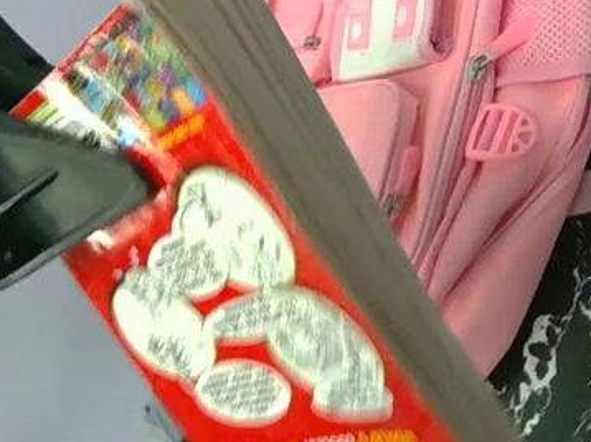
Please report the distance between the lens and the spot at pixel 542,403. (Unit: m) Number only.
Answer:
0.345
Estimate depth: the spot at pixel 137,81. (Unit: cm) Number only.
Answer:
16.7
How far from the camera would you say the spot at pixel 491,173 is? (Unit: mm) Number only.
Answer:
316
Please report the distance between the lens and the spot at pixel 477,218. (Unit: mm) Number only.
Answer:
318
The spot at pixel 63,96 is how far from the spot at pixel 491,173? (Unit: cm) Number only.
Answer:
21.2
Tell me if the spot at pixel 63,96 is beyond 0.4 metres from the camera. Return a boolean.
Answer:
false
